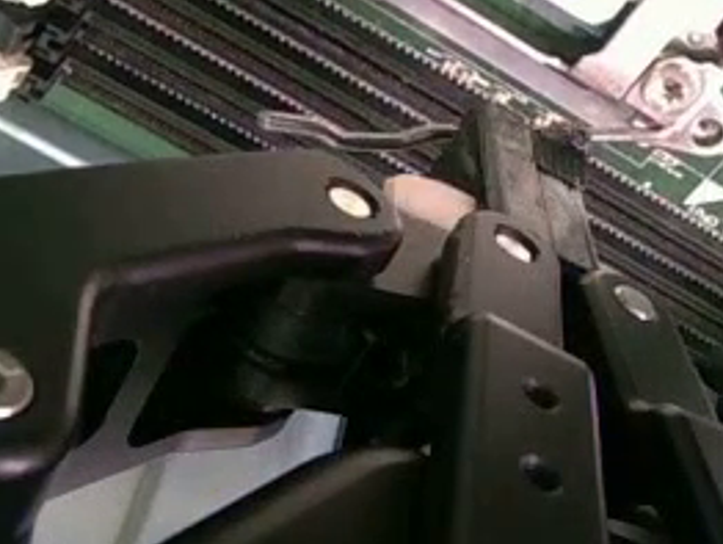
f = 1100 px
* **sensor-to-pixel 260,84 distance:** 18.6 cm
* **pixel 70,399 depth value:** 7.5 cm
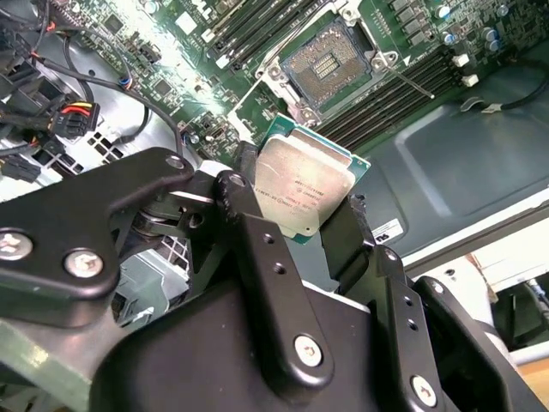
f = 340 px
* **sensor-to-pixel 496,50 distance:** 27.2 cm
* **pixel 125,389 depth value:** 5.0 cm
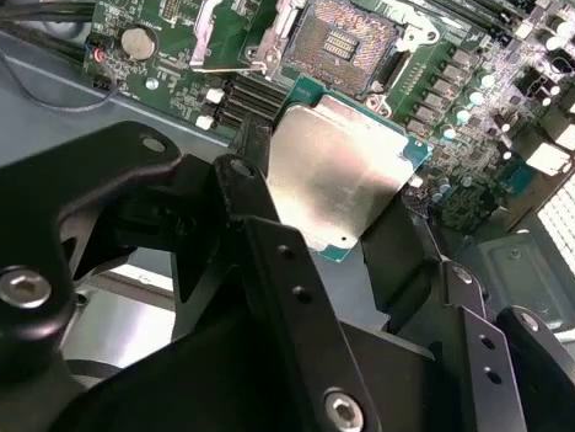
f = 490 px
* **sensor-to-pixel 324,388 distance:** 6.6 cm
* **pixel 440,408 depth value:** 8.2 cm
